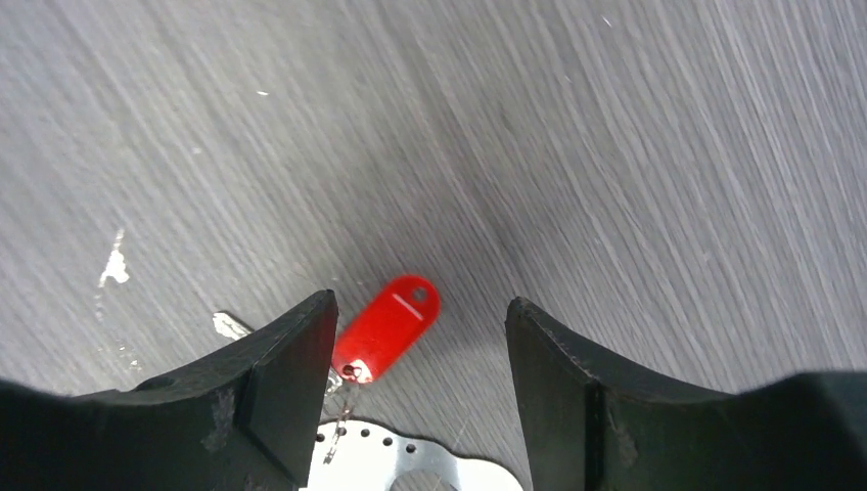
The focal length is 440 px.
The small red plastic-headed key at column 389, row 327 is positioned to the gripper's left.
